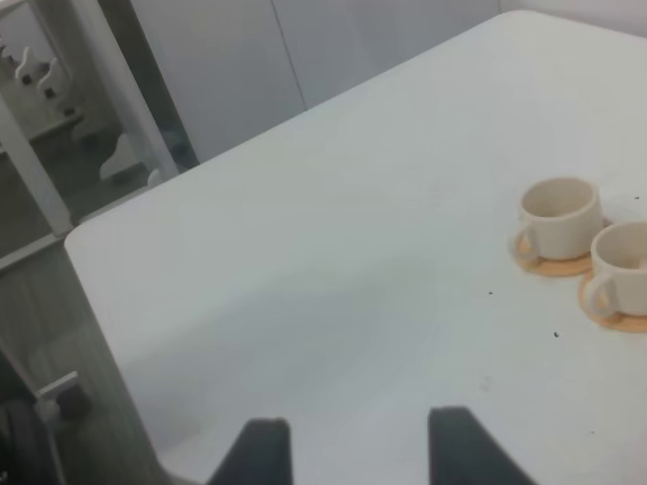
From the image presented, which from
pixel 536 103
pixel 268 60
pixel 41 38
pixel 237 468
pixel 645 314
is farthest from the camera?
pixel 41 38

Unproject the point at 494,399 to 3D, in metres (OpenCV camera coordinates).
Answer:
(0.097, 0.089, 0.452)

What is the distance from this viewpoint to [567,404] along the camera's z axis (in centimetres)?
43.6

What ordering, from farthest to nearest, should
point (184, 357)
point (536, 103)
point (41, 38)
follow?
1. point (41, 38)
2. point (536, 103)
3. point (184, 357)

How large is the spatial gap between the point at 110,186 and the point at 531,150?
5.340 feet

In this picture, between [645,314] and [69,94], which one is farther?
[69,94]

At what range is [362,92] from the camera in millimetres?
832

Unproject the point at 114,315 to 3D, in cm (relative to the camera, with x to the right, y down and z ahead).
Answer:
(-16.5, 5.8, 63.2)

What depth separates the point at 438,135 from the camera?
2.361 feet

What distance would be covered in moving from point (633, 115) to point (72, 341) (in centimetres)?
130.8

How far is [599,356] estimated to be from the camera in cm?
45.6

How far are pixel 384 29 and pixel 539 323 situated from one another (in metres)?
0.742

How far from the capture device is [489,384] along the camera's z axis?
462 millimetres

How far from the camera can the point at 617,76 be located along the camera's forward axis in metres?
0.714

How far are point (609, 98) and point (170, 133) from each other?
1.225 meters

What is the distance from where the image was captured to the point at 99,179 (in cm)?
215.6

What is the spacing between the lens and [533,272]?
0.527 meters

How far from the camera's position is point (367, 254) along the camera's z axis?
0.602 meters

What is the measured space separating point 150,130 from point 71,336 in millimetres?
474

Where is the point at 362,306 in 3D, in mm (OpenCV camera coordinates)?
(27, 45, 554)

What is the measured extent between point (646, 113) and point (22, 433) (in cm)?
52.2

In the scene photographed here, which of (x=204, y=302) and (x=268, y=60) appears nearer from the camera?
(x=204, y=302)

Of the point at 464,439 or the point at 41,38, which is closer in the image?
the point at 464,439
